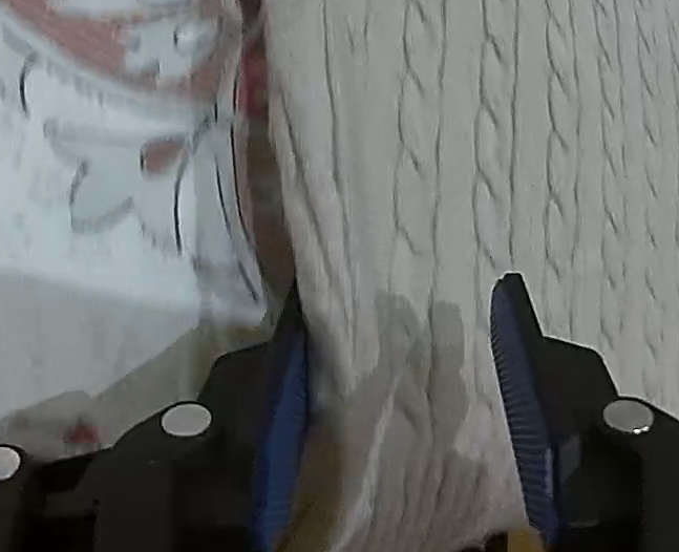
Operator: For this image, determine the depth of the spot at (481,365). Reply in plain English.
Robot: In camera coordinates, the spot at (481,365) has a depth of 14.5 cm.
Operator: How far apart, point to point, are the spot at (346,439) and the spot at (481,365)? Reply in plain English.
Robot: The real-world distance between the spot at (346,439) and the spot at (481,365) is approximately 4.4 cm.
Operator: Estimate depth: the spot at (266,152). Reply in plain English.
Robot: The distance from the camera to the spot at (266,152) is 12.6 cm.
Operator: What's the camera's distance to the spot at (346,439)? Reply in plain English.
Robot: The camera sees the spot at (346,439) at a depth of 11.6 cm.
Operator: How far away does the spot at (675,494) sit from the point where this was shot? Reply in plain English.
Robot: Judging by eye, the spot at (675,494) is 6.5 cm from the camera.
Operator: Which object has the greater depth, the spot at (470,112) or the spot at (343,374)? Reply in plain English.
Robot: In this photo, of the spot at (470,112) and the spot at (343,374), the more distant one is the spot at (470,112).
